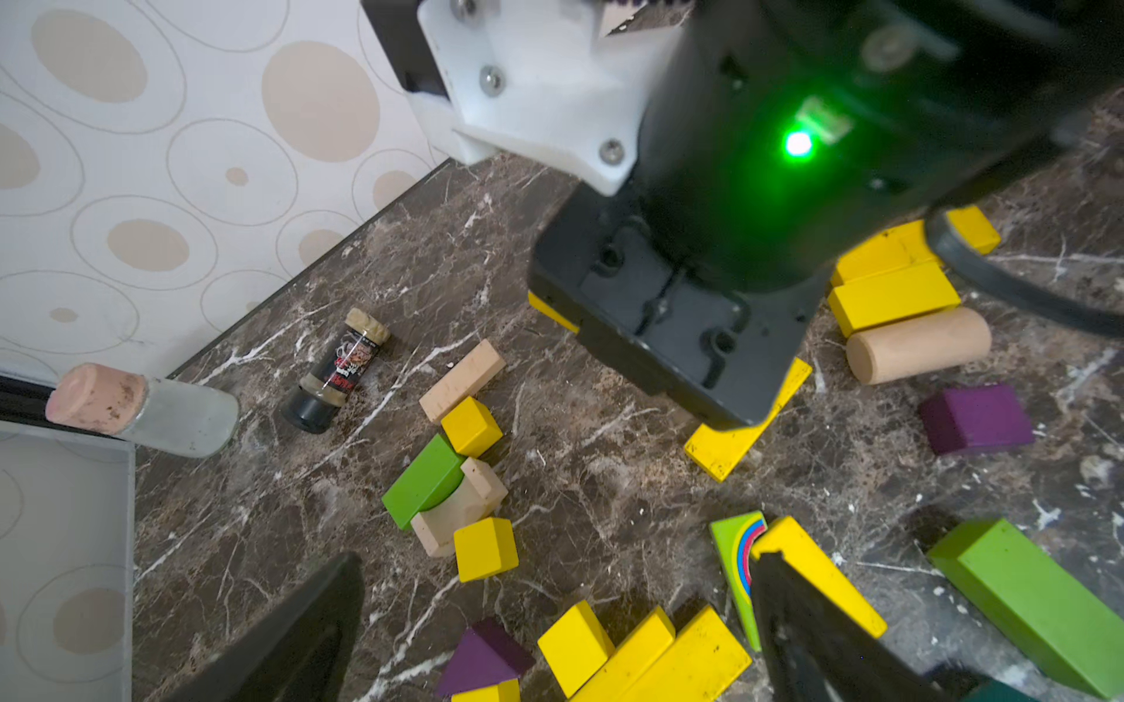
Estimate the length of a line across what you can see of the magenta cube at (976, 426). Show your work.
Actual span ≈ 3.1 cm
Edge pixels: (973, 388), (979, 452)
Apparent span = √((979 - 973)² + (452 - 388)²) = 64 px
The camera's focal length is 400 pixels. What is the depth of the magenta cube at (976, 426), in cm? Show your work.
Depth = focal length · actual span / apparent span = 400 · 3.1 / 64 = 19.4 cm
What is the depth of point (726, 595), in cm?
23.3
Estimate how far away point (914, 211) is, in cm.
6.3
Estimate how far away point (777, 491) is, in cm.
24.4
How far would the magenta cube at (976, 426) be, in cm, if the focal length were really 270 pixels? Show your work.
Depth = focal length · actual span / apparent span = 270 · 3.1 / 64 = 13.1 cm
